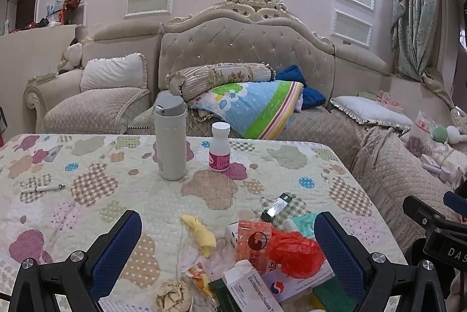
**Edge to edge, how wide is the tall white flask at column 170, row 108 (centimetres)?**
6.0 centimetres

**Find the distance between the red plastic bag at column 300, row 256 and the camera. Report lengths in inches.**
8.0 inches

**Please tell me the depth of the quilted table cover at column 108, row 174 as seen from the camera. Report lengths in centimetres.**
42.7 centimetres

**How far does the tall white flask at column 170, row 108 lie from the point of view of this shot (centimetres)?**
35.4 centimetres

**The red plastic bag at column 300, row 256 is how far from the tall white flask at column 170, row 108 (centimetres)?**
31.1 centimetres

